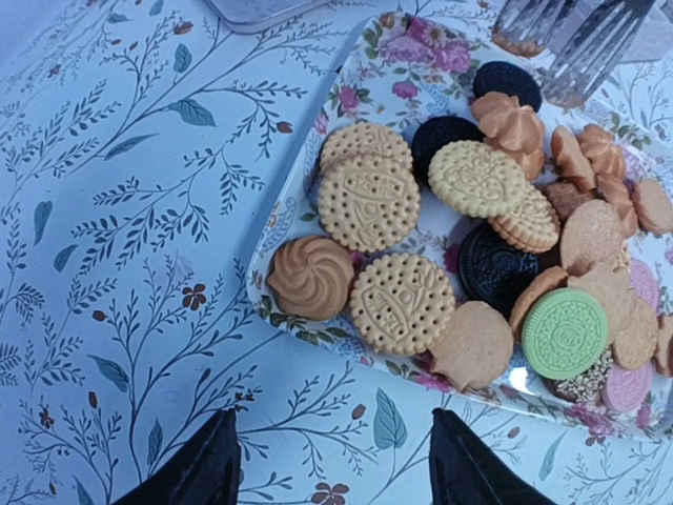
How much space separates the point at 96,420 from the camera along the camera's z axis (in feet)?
0.527

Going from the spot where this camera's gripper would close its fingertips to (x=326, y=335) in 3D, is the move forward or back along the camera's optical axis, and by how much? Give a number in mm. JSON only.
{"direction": "forward", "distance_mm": 69}

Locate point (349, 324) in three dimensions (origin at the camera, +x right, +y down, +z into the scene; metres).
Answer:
(0.008, 0.037, 0.171)

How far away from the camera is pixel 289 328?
15.7 centimetres

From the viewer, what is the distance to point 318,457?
0.522 ft

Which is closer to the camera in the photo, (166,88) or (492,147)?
(492,147)

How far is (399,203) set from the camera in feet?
0.540

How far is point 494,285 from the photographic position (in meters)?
0.161

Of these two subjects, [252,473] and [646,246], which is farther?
[646,246]

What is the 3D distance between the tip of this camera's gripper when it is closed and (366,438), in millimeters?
82

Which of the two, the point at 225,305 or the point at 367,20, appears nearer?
the point at 225,305

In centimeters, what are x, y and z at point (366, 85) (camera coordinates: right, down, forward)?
(2.0, -9.9, 20.3)

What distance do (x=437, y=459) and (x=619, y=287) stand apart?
0.134 metres

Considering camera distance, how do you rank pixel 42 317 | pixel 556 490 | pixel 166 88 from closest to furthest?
pixel 556 490 → pixel 42 317 → pixel 166 88

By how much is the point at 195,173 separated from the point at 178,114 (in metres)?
0.047

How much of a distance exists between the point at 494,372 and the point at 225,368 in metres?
0.130

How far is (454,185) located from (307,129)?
0.303 feet

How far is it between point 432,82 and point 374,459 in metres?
0.219

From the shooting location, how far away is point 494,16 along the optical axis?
0.738 ft

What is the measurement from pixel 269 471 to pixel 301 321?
0.270 ft

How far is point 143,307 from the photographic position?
0.176 metres

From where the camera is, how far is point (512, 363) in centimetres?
16.5

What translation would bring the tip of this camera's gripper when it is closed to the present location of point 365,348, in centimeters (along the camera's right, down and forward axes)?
(1.4, -0.5, 6.7)

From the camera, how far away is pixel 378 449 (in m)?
0.160

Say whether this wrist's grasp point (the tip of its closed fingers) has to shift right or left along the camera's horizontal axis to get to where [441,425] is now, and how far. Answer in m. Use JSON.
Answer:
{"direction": "right", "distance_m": 0.028}

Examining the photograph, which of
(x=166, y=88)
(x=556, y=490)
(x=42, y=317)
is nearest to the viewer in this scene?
(x=556, y=490)

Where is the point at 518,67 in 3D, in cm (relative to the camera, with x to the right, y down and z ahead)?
(12.2, -11.9, 19.5)
